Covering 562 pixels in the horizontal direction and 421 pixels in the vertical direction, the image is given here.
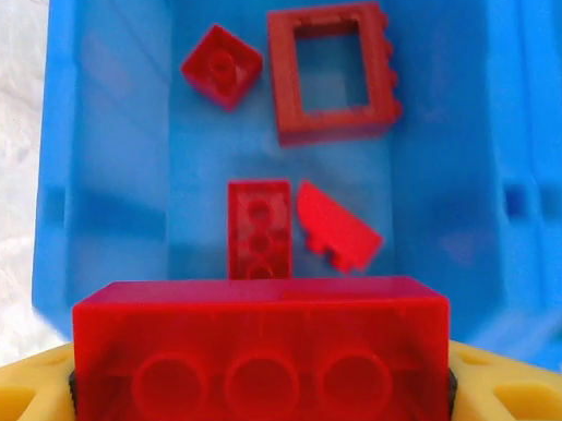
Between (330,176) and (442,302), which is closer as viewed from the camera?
(442,302)

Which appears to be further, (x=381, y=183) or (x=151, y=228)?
(x=381, y=183)

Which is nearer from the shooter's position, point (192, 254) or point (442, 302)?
point (442, 302)

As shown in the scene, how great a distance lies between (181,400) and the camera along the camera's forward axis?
0.072 metres

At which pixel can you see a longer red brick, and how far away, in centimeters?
(259, 229), 21.5 centimeters

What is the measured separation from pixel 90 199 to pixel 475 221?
13.1cm

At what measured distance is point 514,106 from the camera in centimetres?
13.2

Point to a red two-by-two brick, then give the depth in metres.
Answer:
[222, 65], 0.226 metres

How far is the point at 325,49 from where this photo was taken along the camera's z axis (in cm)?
24.4

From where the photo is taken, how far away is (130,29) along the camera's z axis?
18.3 centimetres

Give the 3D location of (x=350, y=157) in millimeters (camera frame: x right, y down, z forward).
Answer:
(39, -30, 240)

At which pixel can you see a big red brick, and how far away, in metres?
(262, 333), 0.072 metres

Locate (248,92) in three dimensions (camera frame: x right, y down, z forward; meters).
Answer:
(-0.019, -0.068, 0.243)

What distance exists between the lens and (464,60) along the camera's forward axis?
0.498 feet

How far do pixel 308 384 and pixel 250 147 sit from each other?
0.181 meters

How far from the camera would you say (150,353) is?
71mm

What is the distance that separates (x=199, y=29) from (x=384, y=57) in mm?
109

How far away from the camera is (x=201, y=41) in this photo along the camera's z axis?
22.0cm

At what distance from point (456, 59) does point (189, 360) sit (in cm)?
14.3

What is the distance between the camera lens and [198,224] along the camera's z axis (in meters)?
0.237
